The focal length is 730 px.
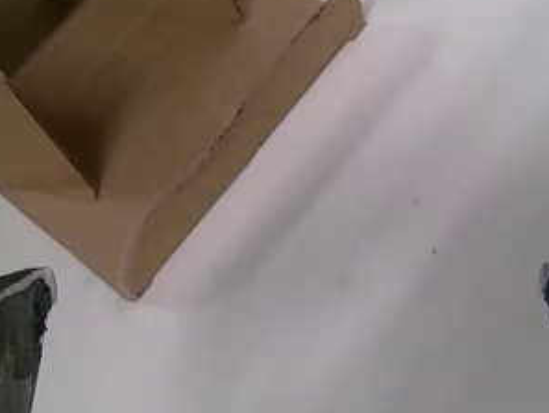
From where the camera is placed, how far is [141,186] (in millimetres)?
190

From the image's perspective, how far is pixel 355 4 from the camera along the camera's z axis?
191 millimetres

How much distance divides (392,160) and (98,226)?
7.6 cm

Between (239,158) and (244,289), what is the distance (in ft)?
0.12

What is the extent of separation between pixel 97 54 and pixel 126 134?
34 millimetres

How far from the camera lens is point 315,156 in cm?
18.1

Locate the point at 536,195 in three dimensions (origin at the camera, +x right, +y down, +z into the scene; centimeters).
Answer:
(5.7, -0.2, 15.8)

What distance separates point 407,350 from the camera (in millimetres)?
147

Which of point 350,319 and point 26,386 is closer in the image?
point 26,386

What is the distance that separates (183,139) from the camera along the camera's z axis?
195 millimetres

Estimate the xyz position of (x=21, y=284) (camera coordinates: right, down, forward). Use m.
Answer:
(-0.032, 0.010, 0.091)

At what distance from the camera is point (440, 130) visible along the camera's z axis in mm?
173

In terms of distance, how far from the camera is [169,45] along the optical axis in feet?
0.70

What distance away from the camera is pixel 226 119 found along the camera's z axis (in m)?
0.19

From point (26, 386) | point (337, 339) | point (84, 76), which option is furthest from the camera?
point (84, 76)

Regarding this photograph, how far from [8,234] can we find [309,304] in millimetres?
84

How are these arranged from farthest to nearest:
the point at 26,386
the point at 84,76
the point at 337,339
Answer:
the point at 84,76, the point at 337,339, the point at 26,386

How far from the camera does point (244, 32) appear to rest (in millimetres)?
207

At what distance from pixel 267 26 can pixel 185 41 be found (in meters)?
0.03

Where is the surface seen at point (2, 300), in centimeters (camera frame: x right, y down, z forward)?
(-3.1, 1.1, 8.2)

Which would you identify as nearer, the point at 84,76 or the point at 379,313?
the point at 379,313

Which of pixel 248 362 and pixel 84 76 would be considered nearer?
pixel 248 362

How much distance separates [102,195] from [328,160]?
6.1 cm
